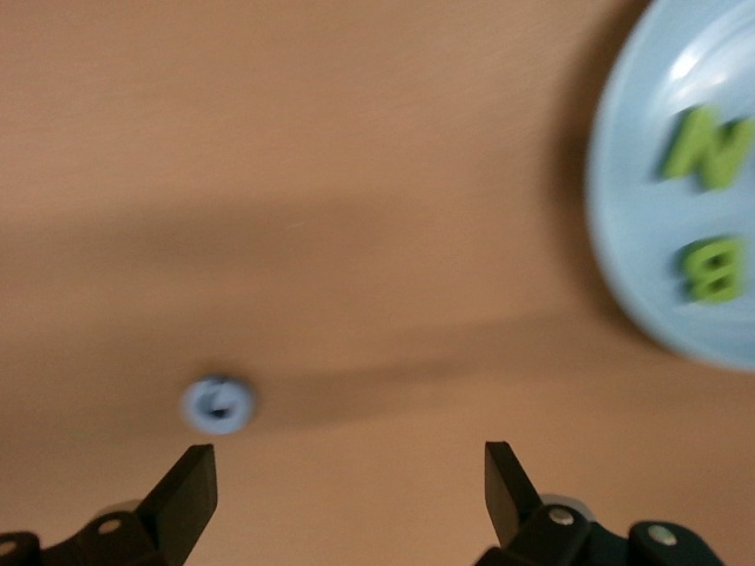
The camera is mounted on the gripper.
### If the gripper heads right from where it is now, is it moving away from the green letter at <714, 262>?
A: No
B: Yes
A

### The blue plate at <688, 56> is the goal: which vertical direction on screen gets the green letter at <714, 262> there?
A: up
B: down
A

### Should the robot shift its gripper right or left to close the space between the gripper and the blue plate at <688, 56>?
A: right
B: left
A

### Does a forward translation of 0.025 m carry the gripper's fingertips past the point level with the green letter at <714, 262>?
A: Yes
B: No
B

